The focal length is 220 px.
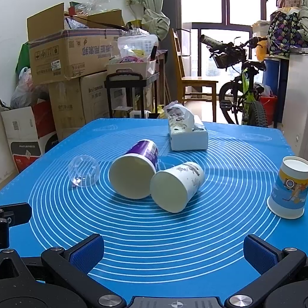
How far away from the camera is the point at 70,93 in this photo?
3.270 ft

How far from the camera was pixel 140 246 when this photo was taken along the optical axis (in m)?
0.281

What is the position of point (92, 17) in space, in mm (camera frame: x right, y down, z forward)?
(-386, -842, 1132)

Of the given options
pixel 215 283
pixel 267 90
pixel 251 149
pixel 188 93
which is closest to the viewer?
pixel 215 283

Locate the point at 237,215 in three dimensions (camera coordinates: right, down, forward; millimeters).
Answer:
(130, 94, 319)

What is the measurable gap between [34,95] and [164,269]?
46.99 inches

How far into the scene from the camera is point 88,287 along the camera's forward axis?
59 millimetres

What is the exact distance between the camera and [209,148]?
54.3 centimetres

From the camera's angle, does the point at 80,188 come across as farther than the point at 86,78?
No

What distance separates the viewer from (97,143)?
24.41 inches

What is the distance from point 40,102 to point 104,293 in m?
1.247

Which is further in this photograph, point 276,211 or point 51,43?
point 51,43

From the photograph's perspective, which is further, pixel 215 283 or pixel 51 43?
pixel 51 43

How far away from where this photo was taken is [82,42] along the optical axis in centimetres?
88.5

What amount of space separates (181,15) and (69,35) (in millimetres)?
1767

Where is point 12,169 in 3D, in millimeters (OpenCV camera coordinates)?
(-979, 69, 1309)

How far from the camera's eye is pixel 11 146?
124.0 centimetres

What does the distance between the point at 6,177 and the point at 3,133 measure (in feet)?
0.951

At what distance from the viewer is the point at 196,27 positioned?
8.920 ft

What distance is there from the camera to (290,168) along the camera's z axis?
27.9cm

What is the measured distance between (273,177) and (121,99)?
3.416 ft

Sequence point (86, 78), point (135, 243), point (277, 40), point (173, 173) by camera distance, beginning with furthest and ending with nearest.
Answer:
point (277, 40) → point (86, 78) → point (173, 173) → point (135, 243)

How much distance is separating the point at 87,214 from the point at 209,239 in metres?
0.201
